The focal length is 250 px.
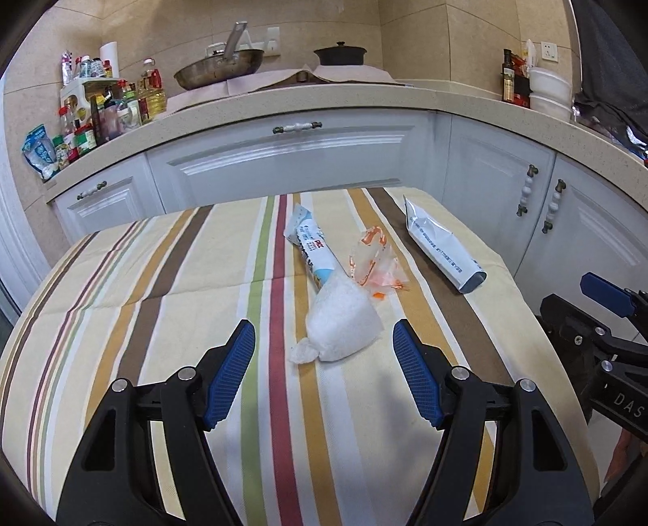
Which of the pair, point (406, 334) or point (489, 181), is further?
point (489, 181)

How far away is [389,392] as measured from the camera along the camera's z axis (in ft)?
0.458

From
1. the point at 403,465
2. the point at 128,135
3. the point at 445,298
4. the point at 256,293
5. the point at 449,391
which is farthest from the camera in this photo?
the point at 128,135

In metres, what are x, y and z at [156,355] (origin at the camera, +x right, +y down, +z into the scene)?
(-0.141, 0.079, 0.163)

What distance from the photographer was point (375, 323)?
0.160m

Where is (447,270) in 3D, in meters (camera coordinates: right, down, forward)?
(0.109, 0.007, 0.204)

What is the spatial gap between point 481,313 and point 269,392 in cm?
17.6

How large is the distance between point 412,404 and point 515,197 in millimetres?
522

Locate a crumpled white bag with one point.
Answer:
(344, 324)

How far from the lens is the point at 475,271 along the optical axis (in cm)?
18.7

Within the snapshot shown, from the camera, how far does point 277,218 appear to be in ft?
1.072

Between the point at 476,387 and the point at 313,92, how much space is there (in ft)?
1.966

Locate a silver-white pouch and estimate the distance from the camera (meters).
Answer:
[442,247], 0.221 meters

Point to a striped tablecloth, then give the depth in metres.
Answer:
(162, 308), 0.205 metres

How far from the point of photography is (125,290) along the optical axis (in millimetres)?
228

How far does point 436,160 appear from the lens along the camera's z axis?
65.9 centimetres

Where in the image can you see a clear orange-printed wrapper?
(375, 263)

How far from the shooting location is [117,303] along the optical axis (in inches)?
8.31

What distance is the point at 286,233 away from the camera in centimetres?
28.9

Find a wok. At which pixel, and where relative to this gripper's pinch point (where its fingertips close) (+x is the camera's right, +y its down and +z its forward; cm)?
(219, 73), offset (-30.8, -58.4, 39.6)

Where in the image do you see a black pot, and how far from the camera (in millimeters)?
(340,55), 626 millimeters

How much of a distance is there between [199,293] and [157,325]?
0.053 metres

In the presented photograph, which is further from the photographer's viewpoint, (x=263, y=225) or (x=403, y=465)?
(x=263, y=225)
